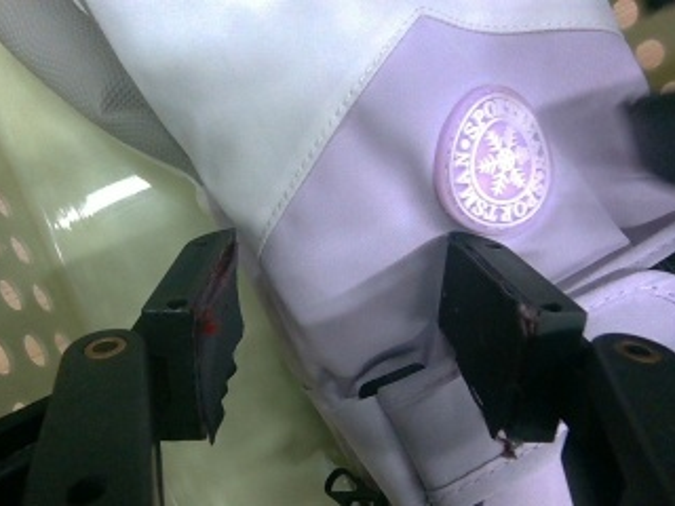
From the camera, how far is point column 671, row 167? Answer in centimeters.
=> Roughly 9.2 cm
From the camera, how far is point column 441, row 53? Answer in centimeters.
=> Roughly 9.0 cm
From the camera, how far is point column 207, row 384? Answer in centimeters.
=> Roughly 7.1 cm
